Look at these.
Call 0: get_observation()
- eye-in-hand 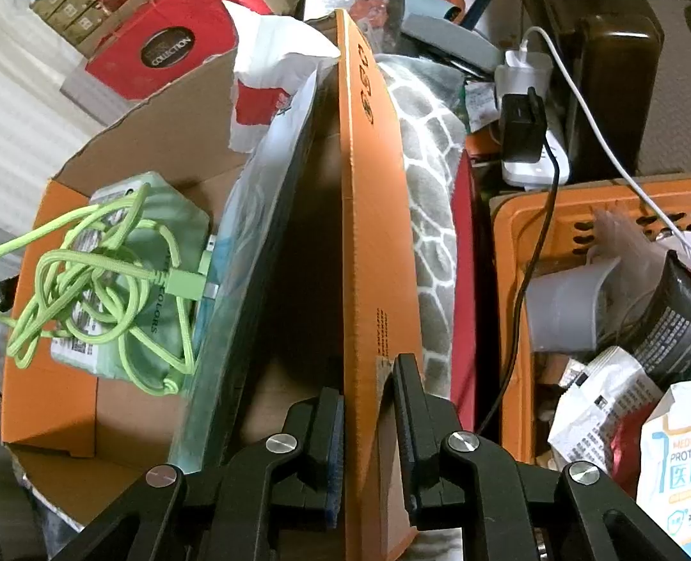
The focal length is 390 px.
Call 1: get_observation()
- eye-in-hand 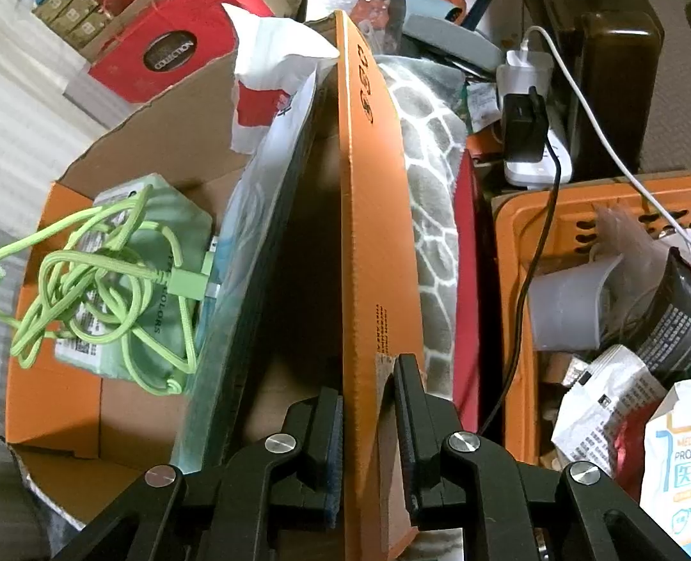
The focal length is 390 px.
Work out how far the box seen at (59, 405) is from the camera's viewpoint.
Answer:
Close to 0.255 m.
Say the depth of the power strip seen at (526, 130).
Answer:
Its depth is about 0.327 m.
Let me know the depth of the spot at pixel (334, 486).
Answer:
Roughly 0.074 m.
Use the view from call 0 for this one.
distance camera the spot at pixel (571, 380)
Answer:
About 0.213 m.
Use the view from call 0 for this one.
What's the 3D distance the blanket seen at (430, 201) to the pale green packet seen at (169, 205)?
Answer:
About 0.166 m.
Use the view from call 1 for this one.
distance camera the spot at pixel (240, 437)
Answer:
Somewhere near 0.201 m.
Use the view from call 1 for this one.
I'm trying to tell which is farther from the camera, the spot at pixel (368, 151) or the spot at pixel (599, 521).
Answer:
The spot at pixel (368, 151) sits farther back.
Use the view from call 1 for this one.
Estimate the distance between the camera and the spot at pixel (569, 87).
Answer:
It's roughly 0.312 m from the lens.
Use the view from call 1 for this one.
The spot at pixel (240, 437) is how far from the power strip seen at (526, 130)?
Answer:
About 0.348 m.
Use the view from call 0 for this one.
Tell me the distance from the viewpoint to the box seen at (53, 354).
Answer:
Maybe 0.213 m.
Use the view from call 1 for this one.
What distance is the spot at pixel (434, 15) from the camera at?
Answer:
The camera is 0.468 m from the spot at pixel (434, 15).
